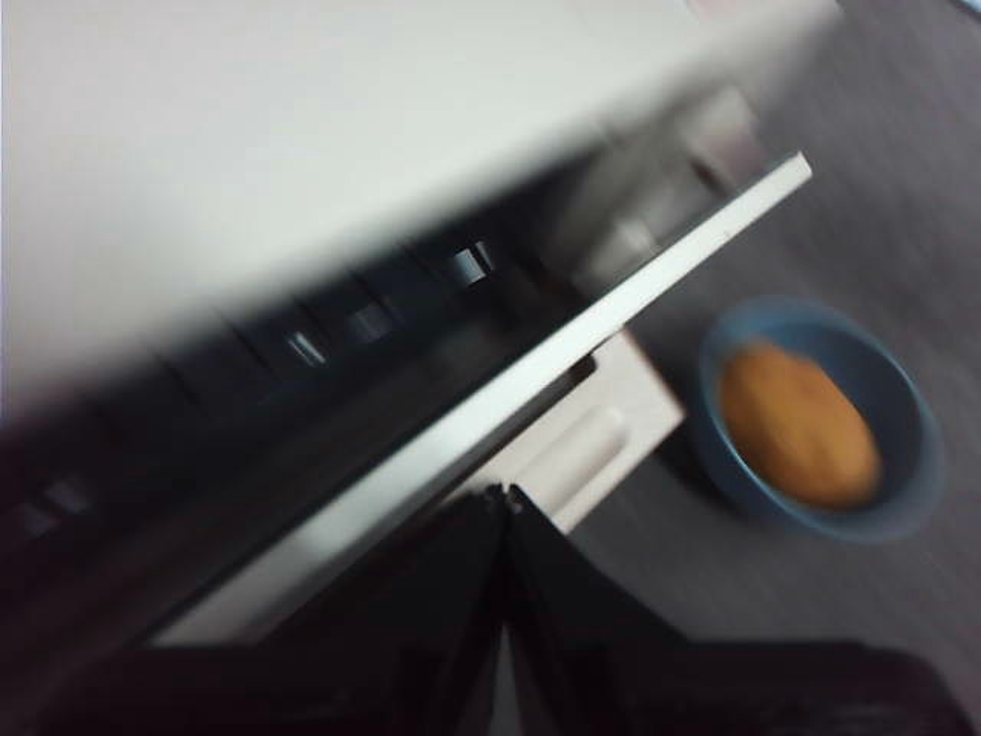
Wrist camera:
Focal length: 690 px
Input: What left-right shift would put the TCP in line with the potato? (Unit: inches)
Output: 5.6 right
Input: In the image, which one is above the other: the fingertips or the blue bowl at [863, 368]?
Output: the blue bowl at [863, 368]
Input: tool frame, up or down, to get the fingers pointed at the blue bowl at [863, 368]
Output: down
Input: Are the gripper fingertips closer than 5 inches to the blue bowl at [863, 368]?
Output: no
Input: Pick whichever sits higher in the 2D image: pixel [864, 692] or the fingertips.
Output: the fingertips
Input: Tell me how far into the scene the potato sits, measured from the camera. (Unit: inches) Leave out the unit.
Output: 13.4
